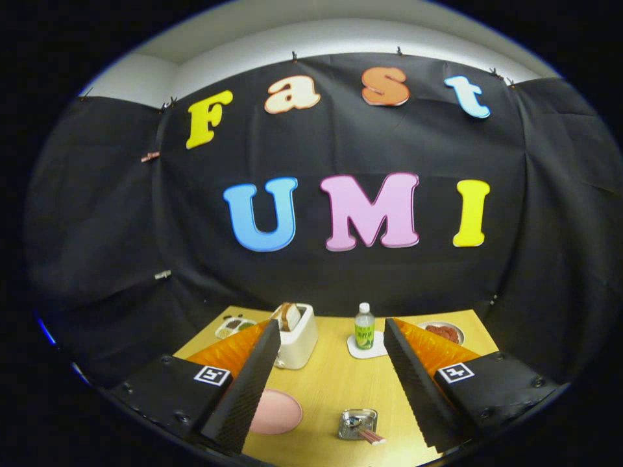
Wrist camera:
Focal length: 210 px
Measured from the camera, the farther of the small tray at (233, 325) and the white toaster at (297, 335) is the small tray.
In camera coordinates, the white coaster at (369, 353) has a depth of 550 mm.
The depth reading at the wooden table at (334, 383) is 452 mm.
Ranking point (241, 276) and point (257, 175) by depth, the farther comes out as point (241, 276).
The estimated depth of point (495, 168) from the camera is 565 mm.
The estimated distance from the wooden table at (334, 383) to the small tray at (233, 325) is 515 mm.
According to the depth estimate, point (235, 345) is 104 mm from the camera.
